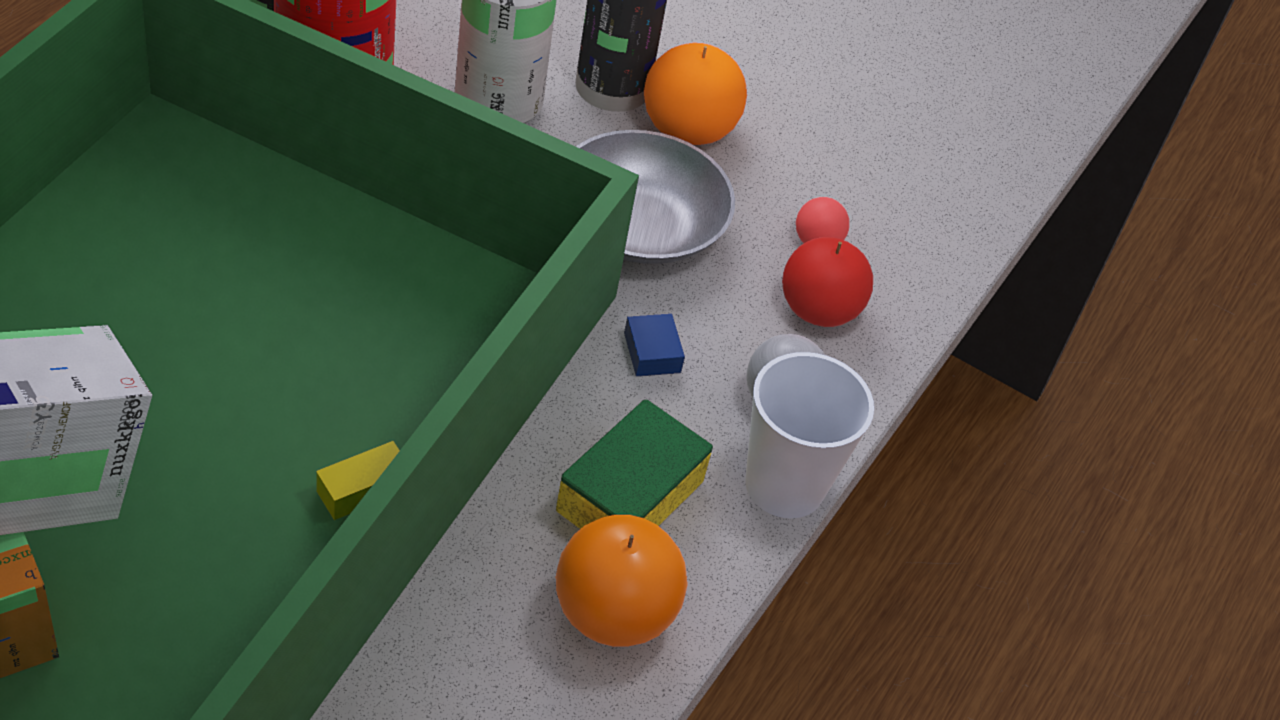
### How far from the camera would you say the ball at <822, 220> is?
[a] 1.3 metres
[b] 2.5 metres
a

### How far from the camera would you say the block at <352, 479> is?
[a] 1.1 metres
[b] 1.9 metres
a

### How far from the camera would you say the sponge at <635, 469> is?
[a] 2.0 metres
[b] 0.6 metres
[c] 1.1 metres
c

